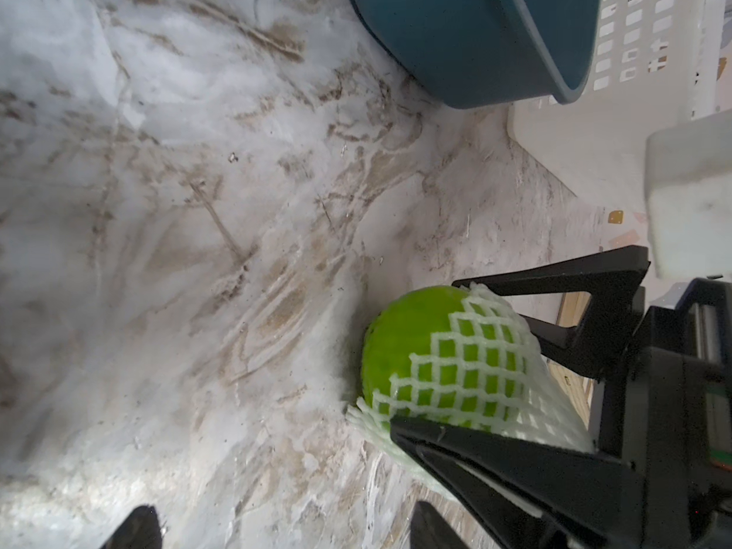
- Tell me which of the netted apple at pixel (432, 355) and point (343, 456) sits nearer to the lens.
- The netted apple at pixel (432, 355).
- What's the camera-distance offset of point (435, 105) beyond point (349, 202)?
- 6.1 cm.
- Does point (238, 113) lie beyond 5.7 cm of the camera?
- Yes.
